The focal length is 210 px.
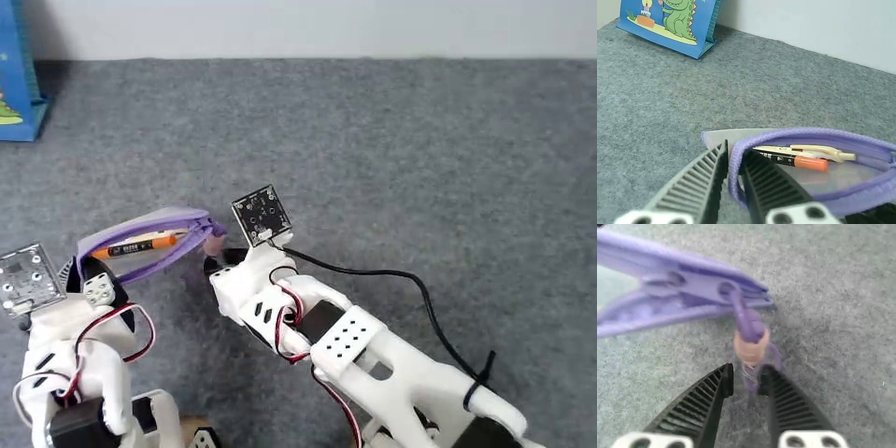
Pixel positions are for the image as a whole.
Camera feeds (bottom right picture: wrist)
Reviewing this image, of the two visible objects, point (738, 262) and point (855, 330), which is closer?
point (855, 330)

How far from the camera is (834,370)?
19.6 cm

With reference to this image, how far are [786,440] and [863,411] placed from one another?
0.132 m

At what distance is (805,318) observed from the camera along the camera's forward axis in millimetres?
230

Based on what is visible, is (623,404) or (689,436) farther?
(623,404)

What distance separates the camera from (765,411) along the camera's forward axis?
0.635 ft

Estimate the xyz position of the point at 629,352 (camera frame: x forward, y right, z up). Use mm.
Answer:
(267, -153, -21)

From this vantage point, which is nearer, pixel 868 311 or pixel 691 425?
pixel 691 425

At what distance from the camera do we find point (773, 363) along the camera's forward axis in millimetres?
213

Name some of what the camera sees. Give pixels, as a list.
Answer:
- slider (731, 289)

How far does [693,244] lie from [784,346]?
24.4 cm

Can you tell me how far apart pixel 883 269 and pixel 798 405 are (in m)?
0.219

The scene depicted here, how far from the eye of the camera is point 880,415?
170mm

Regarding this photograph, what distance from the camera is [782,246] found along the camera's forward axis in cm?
29.5

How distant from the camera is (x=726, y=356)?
0.230 meters

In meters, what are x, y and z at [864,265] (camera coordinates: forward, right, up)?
(0.246, 0.133, 0.082)

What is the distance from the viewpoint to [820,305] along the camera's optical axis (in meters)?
0.234

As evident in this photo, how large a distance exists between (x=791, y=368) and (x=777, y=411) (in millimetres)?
117
